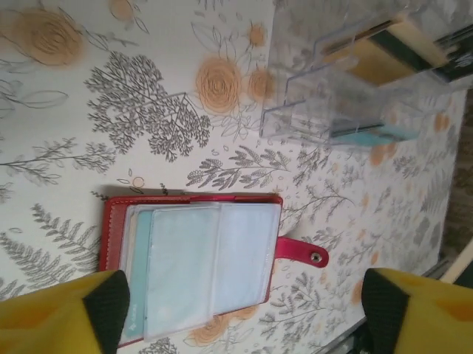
Looking at the picture, would you say the wallet at (192, 265) is left or right of the teal card at (369, 135)?
A. right
B. left
-> B
To bring the wallet at (192, 265) over to the teal card at (369, 135), does the robot need to move it down or up in the image?
A. up
B. down
-> A
